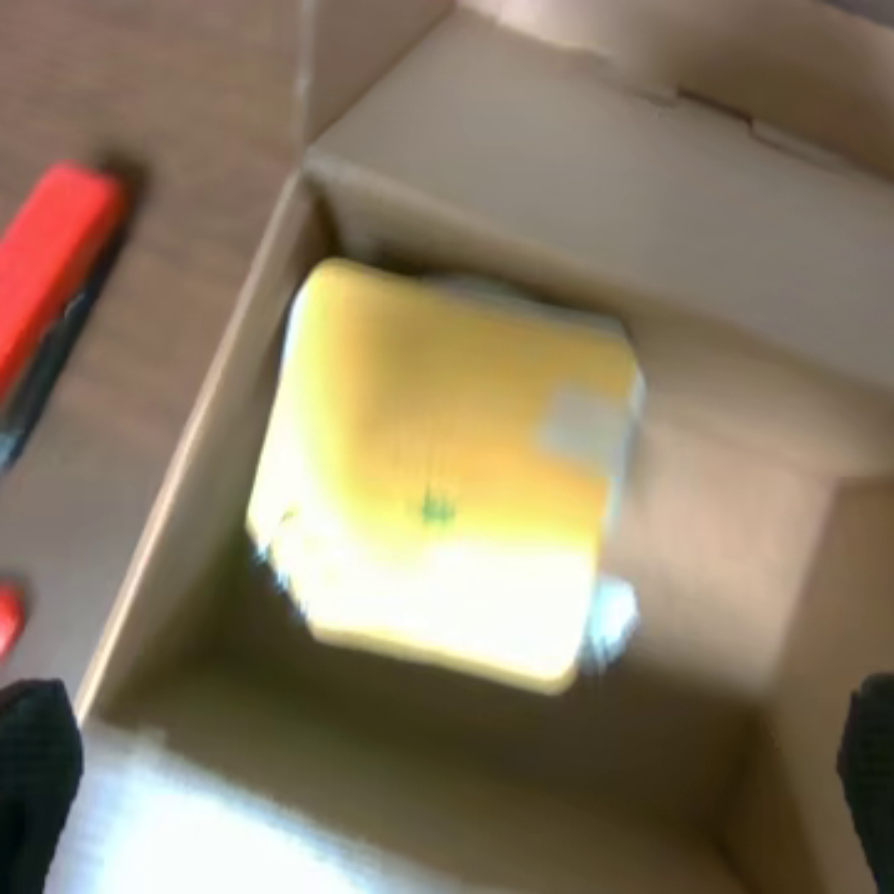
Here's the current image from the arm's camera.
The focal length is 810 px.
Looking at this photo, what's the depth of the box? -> 24.2 cm
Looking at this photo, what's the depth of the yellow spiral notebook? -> 18.4 cm
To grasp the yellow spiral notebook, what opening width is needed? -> 7.9 cm
